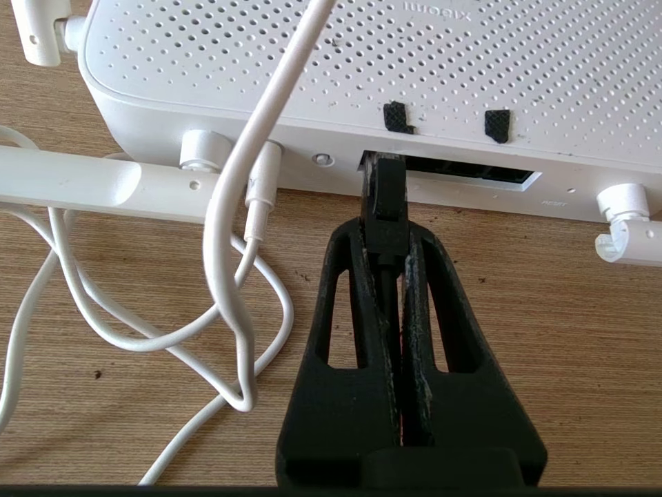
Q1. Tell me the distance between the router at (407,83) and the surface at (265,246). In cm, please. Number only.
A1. 6.3

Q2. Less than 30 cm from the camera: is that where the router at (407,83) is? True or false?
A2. true

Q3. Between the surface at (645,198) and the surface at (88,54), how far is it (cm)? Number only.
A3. 16.5

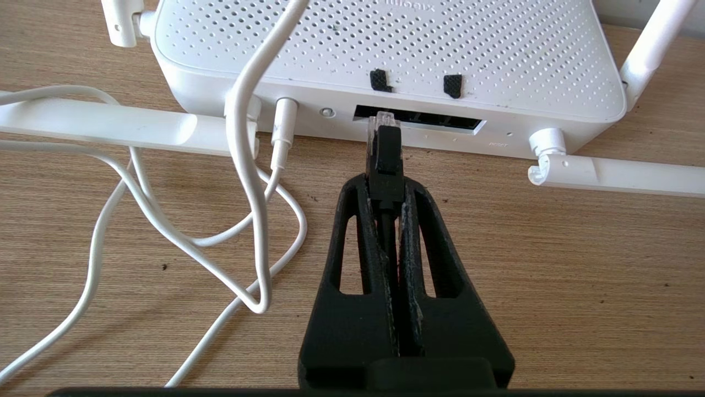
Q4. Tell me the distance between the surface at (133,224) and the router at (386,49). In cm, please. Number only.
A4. 11.9

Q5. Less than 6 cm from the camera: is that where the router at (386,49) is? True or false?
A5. false

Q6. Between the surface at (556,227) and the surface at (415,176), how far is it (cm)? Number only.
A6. 6.8

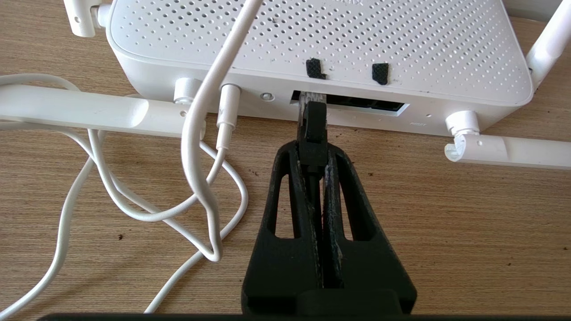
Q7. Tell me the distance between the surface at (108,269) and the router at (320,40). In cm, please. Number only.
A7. 12.8

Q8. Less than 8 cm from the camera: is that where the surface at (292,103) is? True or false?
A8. false

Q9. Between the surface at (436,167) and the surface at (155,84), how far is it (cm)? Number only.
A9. 14.3

